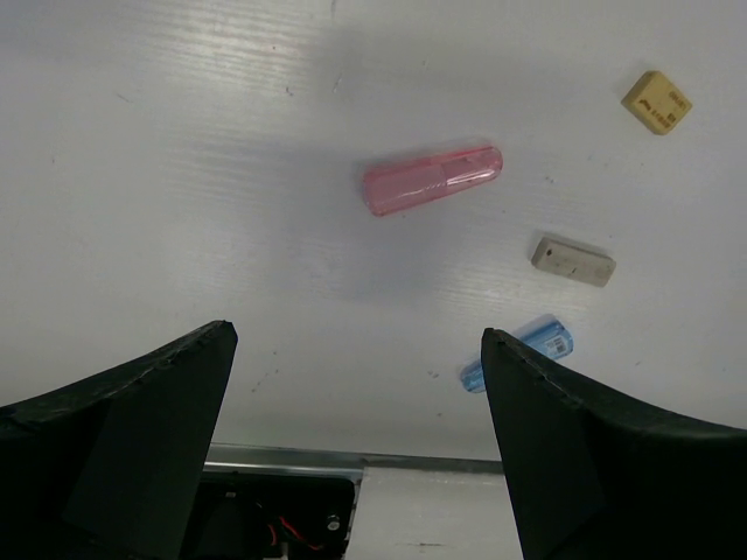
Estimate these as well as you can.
* **range to the small grey-white block:** 30.0 cm
* **the small grey-white block aperture needed:** 2.1 cm
